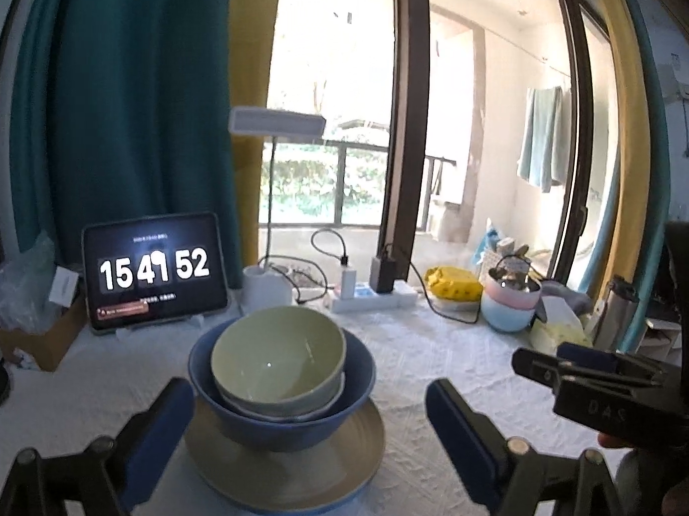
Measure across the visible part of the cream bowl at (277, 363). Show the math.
Actual span ≈ 11.5 cm
Edge pixels: (210, 361), (344, 361)
Apparent span = 344 − 210 = 134 px
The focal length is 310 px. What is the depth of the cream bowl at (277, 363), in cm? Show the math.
Depth = focal length × actual span / apparent span = 310 × 11.5 / 134 = 26.6 cm
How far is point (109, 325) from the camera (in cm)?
41.4
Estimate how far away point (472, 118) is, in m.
1.82
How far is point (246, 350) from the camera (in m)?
0.28
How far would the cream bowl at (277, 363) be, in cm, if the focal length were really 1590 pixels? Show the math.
Depth = focal length × actual span / apparent span = 1590 × 11.5 / 134 = 136.5 cm
